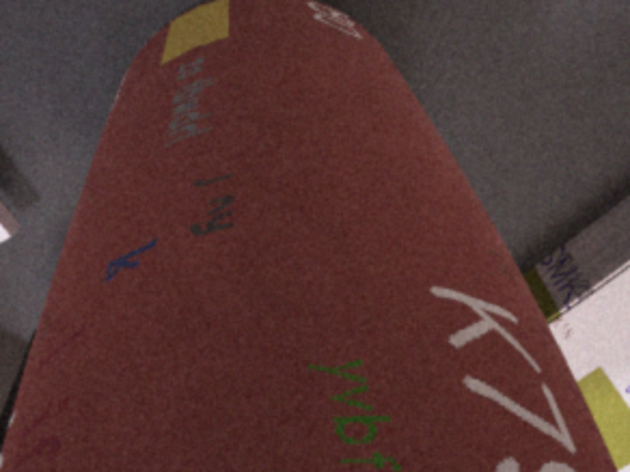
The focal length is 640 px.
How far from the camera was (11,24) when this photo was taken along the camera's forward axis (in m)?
0.12

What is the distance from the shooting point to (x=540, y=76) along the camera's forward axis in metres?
0.14

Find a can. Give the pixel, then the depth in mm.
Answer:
[296, 382], 41 mm

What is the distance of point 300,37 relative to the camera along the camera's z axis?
9.8 cm

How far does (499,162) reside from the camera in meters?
0.16

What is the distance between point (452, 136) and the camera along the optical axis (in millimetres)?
151

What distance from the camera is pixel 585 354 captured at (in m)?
0.17

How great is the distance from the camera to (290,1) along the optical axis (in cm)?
11.8

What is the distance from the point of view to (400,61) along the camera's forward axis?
13.9 cm
